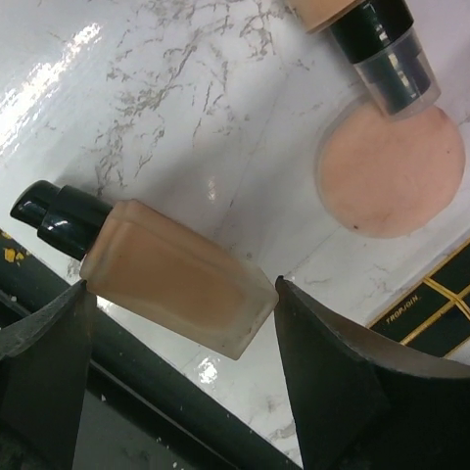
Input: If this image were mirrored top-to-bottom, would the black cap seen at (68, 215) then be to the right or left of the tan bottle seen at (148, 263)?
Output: left
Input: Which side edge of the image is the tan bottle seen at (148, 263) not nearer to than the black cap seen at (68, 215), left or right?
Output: left
